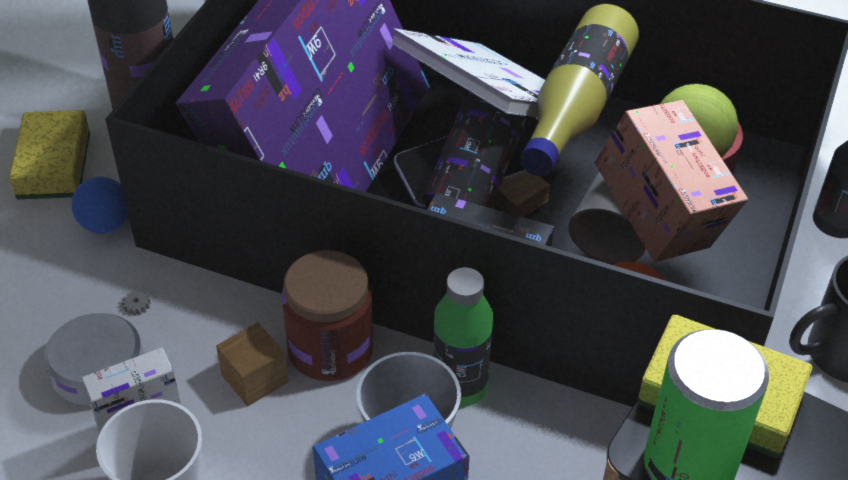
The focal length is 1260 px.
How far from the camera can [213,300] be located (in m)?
1.208

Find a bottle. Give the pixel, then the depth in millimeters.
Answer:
(465,333), 1052 millimeters

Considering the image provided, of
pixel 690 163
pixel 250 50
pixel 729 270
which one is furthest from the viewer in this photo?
pixel 729 270

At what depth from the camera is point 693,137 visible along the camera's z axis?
1.093 metres

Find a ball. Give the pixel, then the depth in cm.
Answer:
(99, 205), 122.4 cm

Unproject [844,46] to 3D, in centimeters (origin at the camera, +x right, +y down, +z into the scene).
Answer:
(40.2, -18.5, 120.6)

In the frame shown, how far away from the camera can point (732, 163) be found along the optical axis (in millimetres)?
1291

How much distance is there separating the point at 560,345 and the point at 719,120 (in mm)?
252

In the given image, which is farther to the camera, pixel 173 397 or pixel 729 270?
pixel 729 270

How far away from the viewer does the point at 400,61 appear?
1331 millimetres

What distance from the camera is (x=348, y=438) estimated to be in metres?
0.919

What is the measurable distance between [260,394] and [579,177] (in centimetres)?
41.7

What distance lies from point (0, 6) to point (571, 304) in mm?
845

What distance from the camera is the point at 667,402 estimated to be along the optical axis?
2.754ft

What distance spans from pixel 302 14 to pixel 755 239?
0.499 meters

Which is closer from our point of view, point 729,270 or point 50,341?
point 50,341

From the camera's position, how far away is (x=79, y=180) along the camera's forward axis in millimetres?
1301

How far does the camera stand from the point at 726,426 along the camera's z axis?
82.1 centimetres

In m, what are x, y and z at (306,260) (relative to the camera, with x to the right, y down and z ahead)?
(-0.103, 0.018, 1.110)
